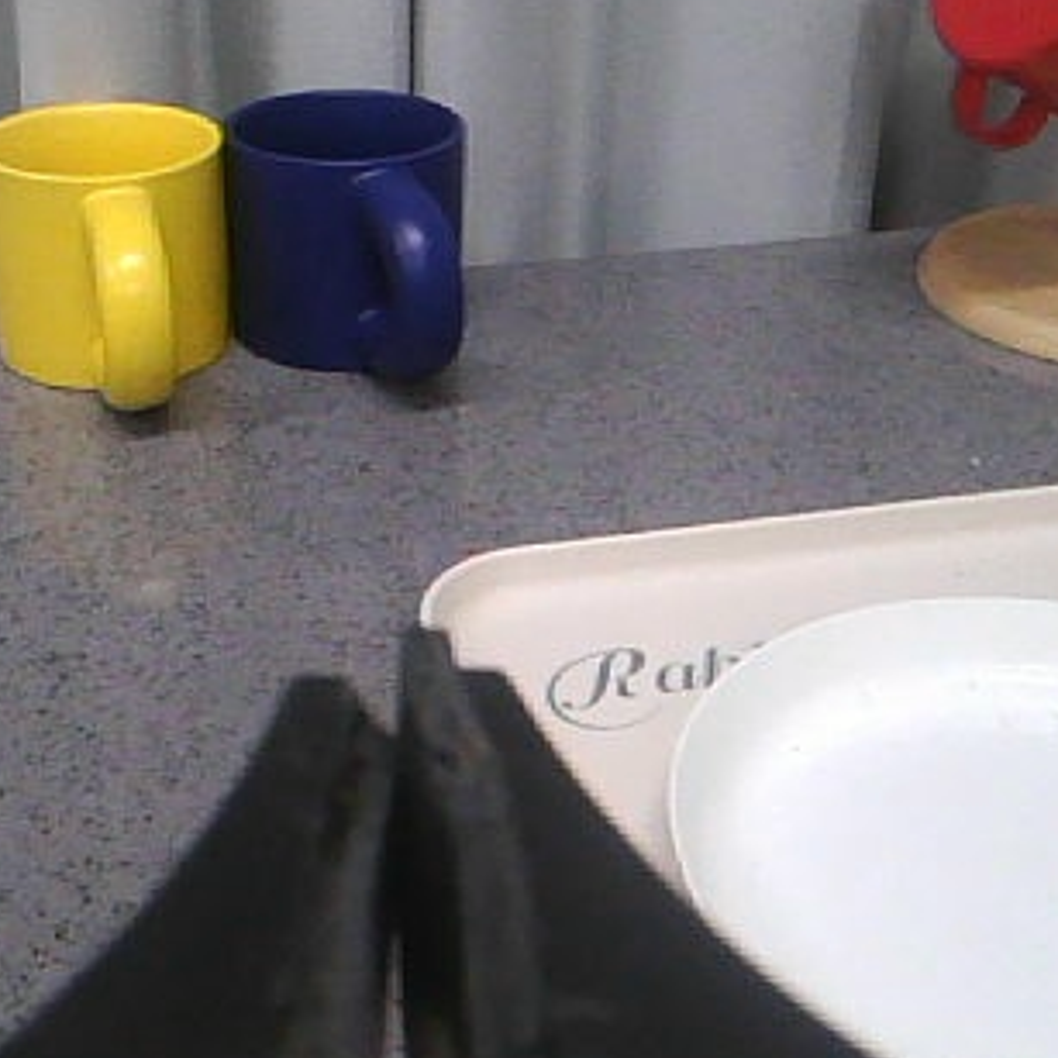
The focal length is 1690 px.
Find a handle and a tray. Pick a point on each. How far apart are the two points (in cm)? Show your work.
Handle: pixel (122, 218), depth ≈ 55.8 cm
Tray: pixel (611, 632), depth ≈ 46.3 cm
Difference in the image plane ≈ 19.4 cm
Depth difference = 55.8 − 46.3 = 9.5 cm
Distance = √(difference in the image plane² + depth difference²) = √(19.4² + 9.5²) = 21.6 cm
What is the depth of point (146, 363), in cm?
55.4
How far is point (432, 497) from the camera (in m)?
0.533
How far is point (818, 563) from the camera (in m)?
0.491
